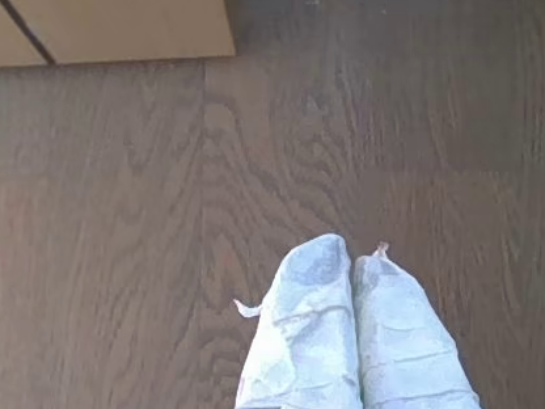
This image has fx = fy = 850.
> Give me the depth of the spot at pixel column 55, row 38.
1. 109 cm
2. 67 cm
3. 25 cm
4. 41 cm
2
> how far away is the spot at pixel column 24, row 177 from the camera in this shot
1. 26 cm
2. 44 cm
3. 121 cm
4. 73 cm
4
> Range to the spot at pixel column 358, row 34?
1. 36 cm
2. 75 cm
2
> Say the depth of the spot at pixel column 233, row 270.
1. 42 cm
2. 25 cm
3. 70 cm
4. 15 cm
3
> How far is the spot at pixel column 379, row 105 from where the picture was taken?
1. 321 cm
2. 672 cm
3. 153 cm
4. 73 cm
4
> How far off is the spot at pixel column 413, row 13 from whoever took this picture?
1. 48 cm
2. 30 cm
3. 118 cm
4. 75 cm
4
> what is distance of the spot at pixel column 34, row 371 to the camera
1. 69 cm
2. 27 cm
3. 44 cm
4. 110 cm
1
